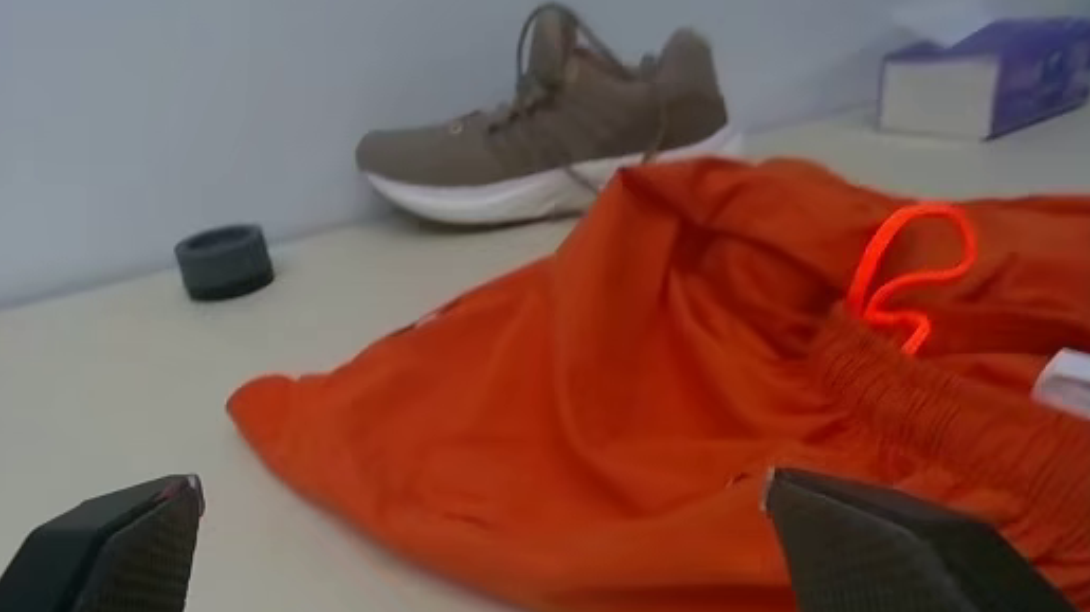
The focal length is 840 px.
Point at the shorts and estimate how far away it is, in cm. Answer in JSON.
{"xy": [695, 422], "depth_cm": 30.3}
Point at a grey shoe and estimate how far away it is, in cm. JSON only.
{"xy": [557, 113], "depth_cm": 54.7}
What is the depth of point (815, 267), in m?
0.308
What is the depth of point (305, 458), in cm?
32.9
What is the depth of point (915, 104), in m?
0.643
